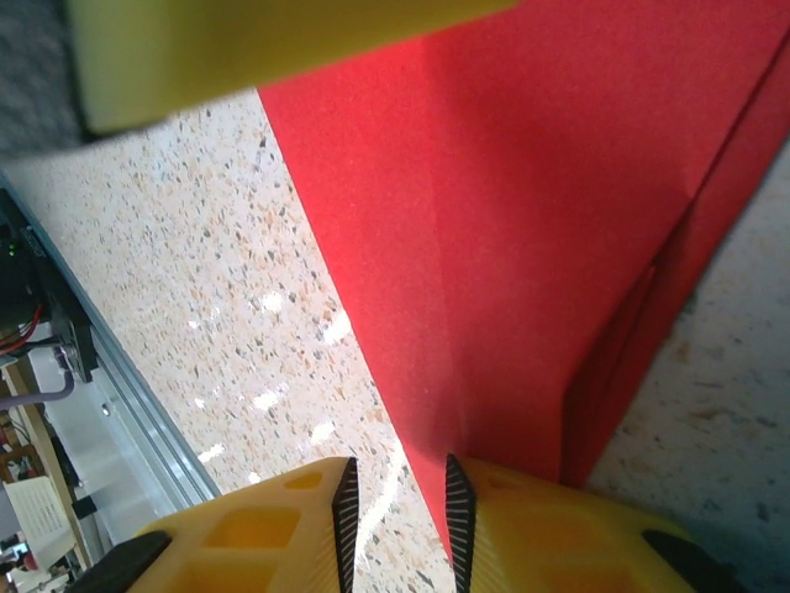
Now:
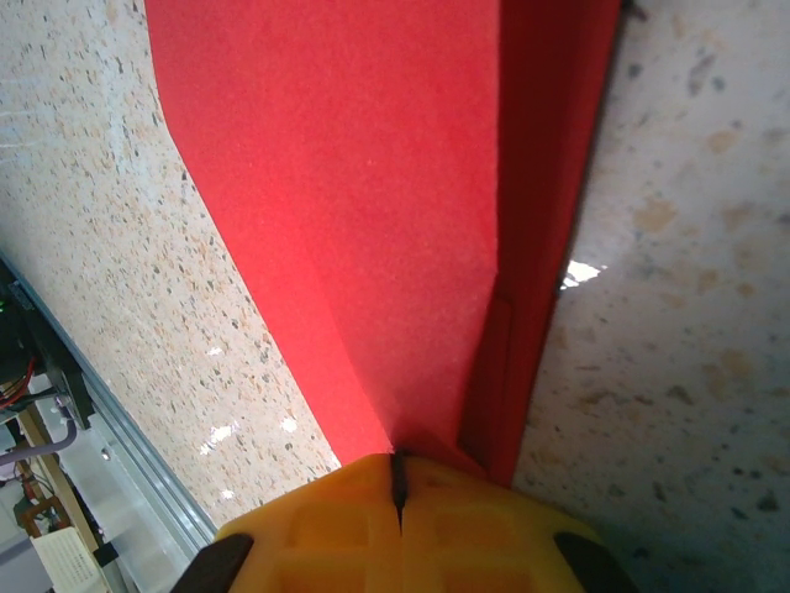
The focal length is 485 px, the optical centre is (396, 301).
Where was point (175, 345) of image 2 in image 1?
[213, 310]
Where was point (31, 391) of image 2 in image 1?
[30, 338]
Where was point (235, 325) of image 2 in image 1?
[292, 298]
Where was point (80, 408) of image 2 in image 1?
[85, 361]
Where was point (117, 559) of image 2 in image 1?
[96, 513]
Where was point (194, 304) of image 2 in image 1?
[246, 273]
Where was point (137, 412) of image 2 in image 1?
[151, 372]
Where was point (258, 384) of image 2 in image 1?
[307, 360]
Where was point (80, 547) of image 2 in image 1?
[52, 498]
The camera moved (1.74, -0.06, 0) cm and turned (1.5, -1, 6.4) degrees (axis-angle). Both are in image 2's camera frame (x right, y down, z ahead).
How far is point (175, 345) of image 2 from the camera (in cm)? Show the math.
In image 1: (213, 310)
Lens distortion: small
Without the rotation = (213, 310) rotated by (-1.5, 1, -6.4) degrees = (225, 342)
Shift in x = 225 - 175 = 50 px
Pixels from centre = 225 - 396 = -171 px
Depth = (focal length × move right - pixels from centre × move ahead) / shift = (485 × 1.74 - (-171) × 0) / 50 = (843.9 - 0) / 50 = 843.9 / 50 = 16.9 cm
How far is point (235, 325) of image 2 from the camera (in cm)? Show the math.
In image 1: (292, 298)
Lens distortion: small
Without the rotation = (292, 298) rotated by (-1.5, 1, -6.4) degrees = (302, 322)
Shift in x = 302 - 235 = 67 px
Pixels from centre = 302 - 396 = -94 px
Depth = (focal length × move right - pixels from centre × move ahead) / shift = (485 × 1.74 - (-94) × 0) / 67 = (843.9 - 0) / 67 = 843.9 / 67 = 12.6 cm
